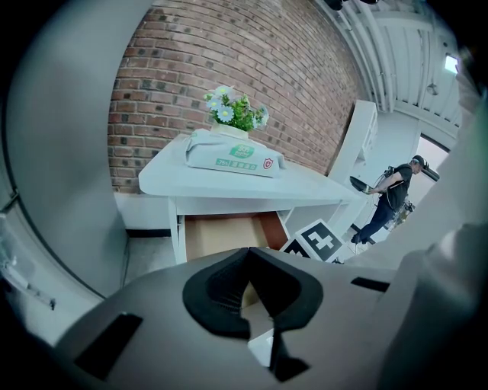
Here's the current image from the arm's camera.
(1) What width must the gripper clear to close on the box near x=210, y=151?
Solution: 48 mm
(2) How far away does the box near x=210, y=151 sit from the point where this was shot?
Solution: 142 mm
